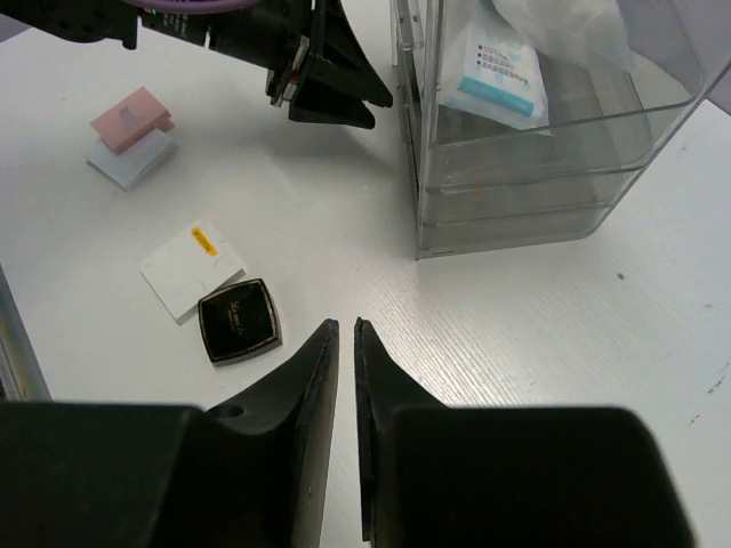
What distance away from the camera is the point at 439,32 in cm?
19.8

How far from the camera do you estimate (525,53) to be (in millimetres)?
311

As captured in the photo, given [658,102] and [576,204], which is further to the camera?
[576,204]

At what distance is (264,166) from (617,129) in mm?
334

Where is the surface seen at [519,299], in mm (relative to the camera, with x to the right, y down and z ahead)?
(137, 17, 399)

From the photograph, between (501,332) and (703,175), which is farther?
(703,175)

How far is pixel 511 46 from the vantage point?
0.304m

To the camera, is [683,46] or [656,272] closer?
[683,46]

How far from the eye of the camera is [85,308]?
0.430 meters

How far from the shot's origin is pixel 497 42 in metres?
0.298

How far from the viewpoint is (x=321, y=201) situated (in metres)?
0.455

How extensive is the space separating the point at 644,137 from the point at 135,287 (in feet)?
1.459

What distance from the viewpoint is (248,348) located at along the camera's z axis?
38.3cm

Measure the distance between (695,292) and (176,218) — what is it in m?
0.495

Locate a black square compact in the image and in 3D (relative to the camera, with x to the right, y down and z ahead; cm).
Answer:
(239,321), at (-11.1, 3.6, 39.2)

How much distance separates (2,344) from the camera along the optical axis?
1.411 ft

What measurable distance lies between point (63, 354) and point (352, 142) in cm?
35.2

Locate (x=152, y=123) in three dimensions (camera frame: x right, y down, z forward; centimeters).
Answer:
(-23.6, -17.3, 49.0)
